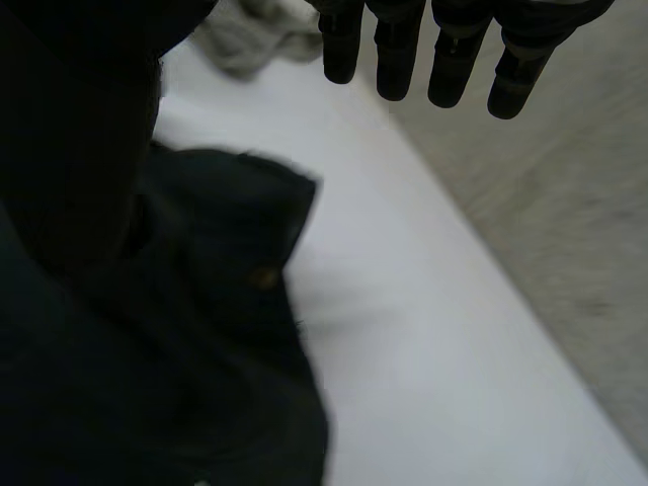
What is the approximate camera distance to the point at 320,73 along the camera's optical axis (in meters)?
0.653

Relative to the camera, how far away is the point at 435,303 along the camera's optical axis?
41.9cm

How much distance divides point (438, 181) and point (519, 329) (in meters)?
0.279

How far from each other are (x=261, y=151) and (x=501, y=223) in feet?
1.303

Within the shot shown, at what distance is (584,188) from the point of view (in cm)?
52.7

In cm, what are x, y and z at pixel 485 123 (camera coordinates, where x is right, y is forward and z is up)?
(25.9, 62.3, 18.3)

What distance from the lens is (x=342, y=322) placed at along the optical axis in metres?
0.316

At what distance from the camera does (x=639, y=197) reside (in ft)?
1.593

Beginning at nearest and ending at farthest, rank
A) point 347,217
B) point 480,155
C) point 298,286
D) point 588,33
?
point 298,286
point 347,217
point 588,33
point 480,155

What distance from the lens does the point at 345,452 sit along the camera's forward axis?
24.7cm

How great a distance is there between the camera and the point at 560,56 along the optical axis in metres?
0.547

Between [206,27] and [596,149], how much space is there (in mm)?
513

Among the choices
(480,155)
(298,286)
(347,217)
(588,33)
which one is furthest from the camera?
(480,155)

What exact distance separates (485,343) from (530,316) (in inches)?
6.78

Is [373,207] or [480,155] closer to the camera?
[373,207]

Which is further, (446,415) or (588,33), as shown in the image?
(588,33)

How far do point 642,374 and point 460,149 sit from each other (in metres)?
0.392

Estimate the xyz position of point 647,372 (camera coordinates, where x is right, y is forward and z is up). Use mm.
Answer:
(398, 481, -161)

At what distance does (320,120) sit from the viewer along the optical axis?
53.0 cm

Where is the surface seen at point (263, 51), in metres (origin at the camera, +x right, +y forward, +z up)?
(-0.073, 0.512, 0.243)

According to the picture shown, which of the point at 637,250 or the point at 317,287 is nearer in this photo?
the point at 317,287

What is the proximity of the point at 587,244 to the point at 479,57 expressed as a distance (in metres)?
0.330

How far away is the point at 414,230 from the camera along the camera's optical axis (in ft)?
1.626
